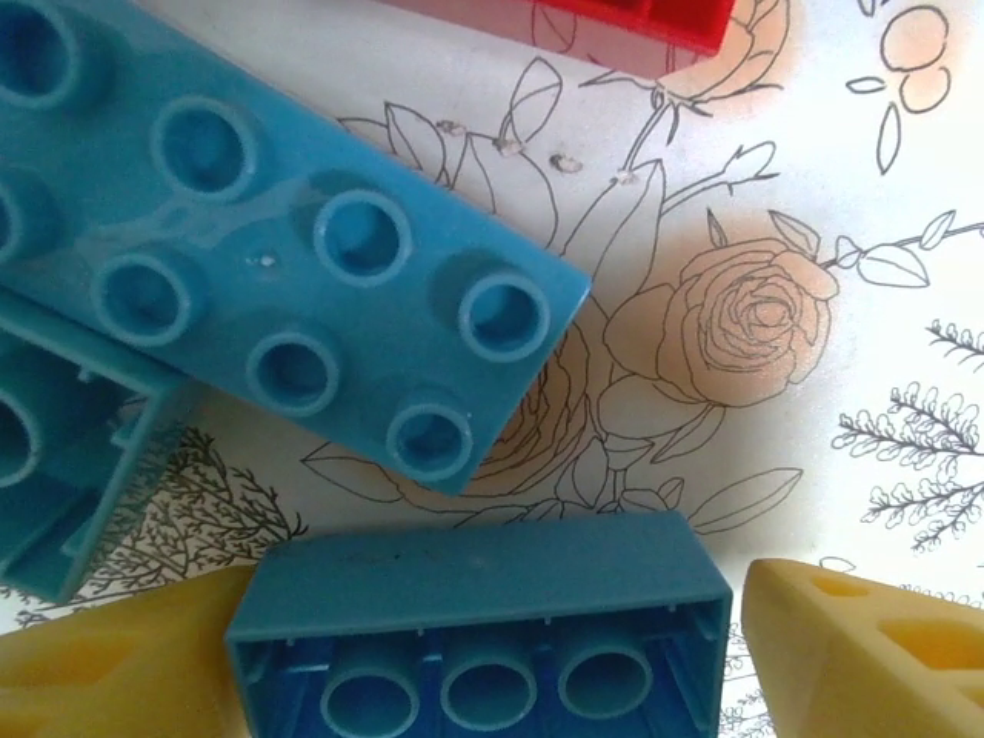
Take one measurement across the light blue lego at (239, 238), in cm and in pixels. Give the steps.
Real size ~ 3.0 cm
Endpoints: (166, 361), (314, 115)
Apparent size = sqrt((314 - 166)**2 + (361 - 115)**2) = 287 px
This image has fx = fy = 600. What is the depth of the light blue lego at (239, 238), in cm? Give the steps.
Depth = focal length * real size / apparent size = 600 * 3.0 / 287 = 6.3 cm
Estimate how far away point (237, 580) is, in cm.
8.5
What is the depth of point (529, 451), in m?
0.093
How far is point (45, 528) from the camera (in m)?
0.069
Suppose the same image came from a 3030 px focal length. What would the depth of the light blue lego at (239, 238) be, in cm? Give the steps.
Depth = focal length * real size / apparent size = 3030 * 3.0 / 287 = 31.7 cm
